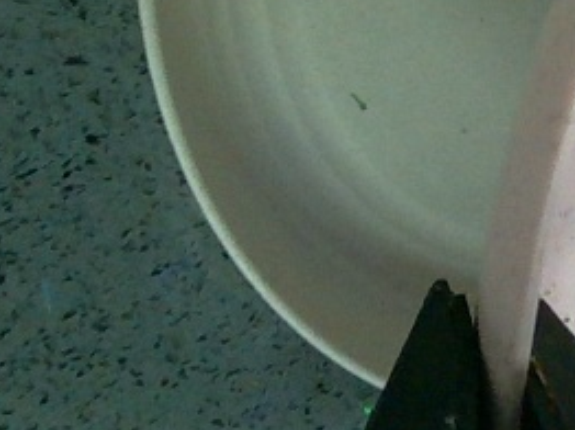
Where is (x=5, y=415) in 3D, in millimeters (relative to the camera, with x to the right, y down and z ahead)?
(-57, 41, 192)

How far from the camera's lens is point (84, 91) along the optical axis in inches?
7.19

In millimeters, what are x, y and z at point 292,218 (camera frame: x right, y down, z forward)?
(1, 0, 187)

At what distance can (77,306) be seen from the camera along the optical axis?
0.629 feet

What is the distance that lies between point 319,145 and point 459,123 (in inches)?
1.36

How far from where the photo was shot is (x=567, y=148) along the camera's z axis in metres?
0.077

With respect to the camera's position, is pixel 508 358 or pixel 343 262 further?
pixel 343 262

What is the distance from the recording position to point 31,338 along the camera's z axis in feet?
0.624

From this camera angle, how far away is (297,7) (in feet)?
0.596

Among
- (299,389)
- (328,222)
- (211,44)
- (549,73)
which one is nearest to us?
(549,73)

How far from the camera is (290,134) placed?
0.612 feet

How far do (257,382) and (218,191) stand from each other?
56 millimetres

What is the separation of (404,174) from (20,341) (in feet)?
0.289

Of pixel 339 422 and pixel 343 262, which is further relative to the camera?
pixel 339 422

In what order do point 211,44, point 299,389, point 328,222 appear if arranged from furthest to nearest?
point 299,389
point 328,222
point 211,44

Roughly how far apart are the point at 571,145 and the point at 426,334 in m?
0.024

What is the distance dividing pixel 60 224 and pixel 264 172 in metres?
0.043

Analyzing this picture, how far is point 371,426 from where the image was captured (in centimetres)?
7.7

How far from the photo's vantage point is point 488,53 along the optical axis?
0.646ft

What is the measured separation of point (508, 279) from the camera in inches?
3.26

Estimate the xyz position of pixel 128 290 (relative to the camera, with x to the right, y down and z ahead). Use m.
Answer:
(-0.033, 0.016, 0.194)

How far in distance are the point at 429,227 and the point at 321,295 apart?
32 mm

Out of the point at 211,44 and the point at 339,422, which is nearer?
the point at 211,44
